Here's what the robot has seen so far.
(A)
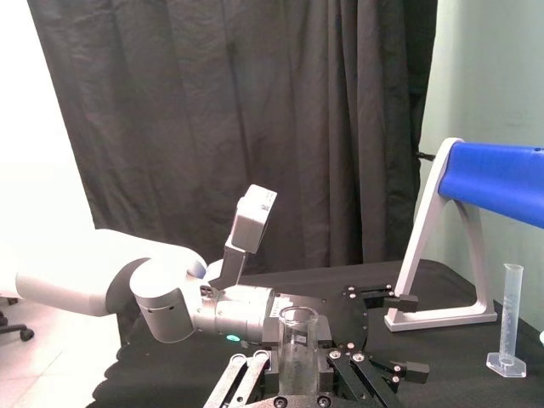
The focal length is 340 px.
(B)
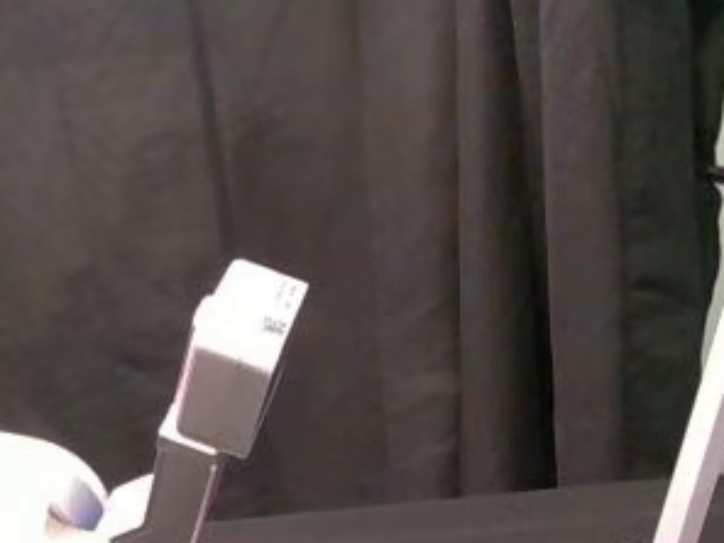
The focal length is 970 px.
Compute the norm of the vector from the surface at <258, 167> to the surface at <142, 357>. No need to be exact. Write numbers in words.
Eleven inches
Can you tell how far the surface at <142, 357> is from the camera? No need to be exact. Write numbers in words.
Forty-eight inches
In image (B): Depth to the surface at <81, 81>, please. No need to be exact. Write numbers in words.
Forty-six inches
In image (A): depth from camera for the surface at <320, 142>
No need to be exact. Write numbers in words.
Forty-two inches
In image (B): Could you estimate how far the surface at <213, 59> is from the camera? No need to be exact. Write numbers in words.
Forty-five inches
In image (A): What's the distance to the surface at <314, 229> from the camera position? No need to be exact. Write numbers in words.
Forty-six inches
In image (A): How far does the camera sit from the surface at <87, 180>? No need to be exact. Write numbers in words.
Forty-nine inches
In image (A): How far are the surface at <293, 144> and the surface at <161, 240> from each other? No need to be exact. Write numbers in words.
Twenty-four inches
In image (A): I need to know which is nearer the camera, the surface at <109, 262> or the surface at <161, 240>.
The surface at <109, 262>
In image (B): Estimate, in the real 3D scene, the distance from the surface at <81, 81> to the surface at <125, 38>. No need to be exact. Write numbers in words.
Three inches
